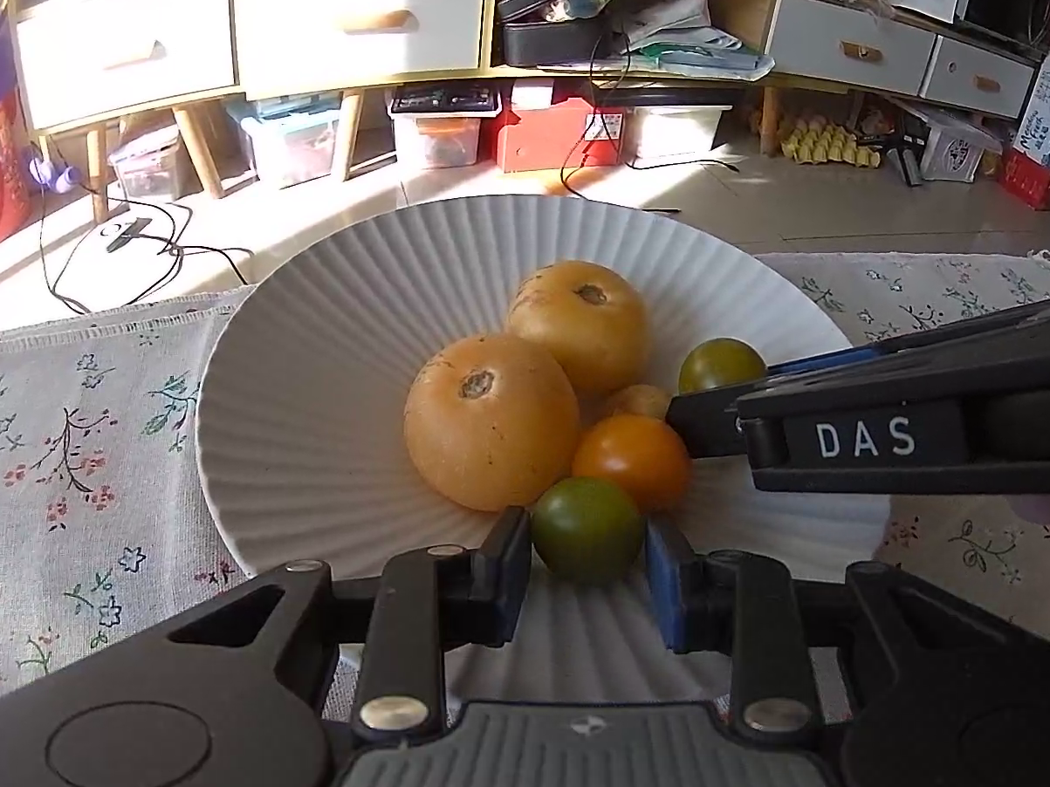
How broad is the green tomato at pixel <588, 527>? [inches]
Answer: Around 1.0 in across.
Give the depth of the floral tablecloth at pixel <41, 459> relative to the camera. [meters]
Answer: That's 0.168 m.
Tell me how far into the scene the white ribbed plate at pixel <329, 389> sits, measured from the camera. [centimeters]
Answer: Looks like 19.1 cm.
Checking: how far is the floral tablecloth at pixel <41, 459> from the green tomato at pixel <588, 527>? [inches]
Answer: Approximately 7.7 in.
